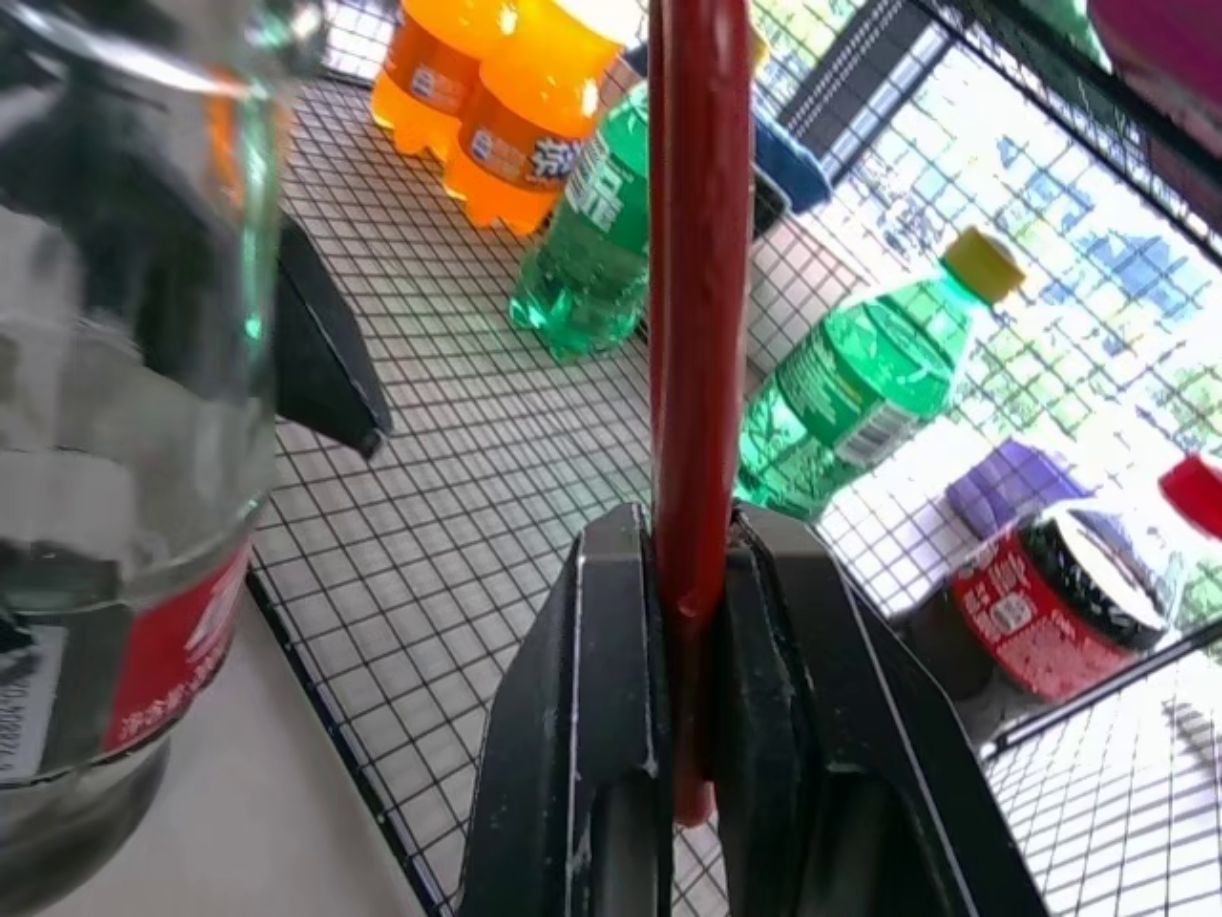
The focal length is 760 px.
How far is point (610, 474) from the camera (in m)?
0.312
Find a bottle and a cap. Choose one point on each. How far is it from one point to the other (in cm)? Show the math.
Bottle: pixel (871, 373), depth ≈ 28.1 cm
Cap: pixel (978, 258), depth ≈ 27.7 cm
Difference across the image ≈ 5.7 cm
Depth difference = 28.1 - 27.7 = 0.4 cm
Total distance = √(difference across the image² + depth difference²) = √(5.7² + 0.4²) = 5.7 cm
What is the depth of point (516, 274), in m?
0.372
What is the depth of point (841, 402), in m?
0.287
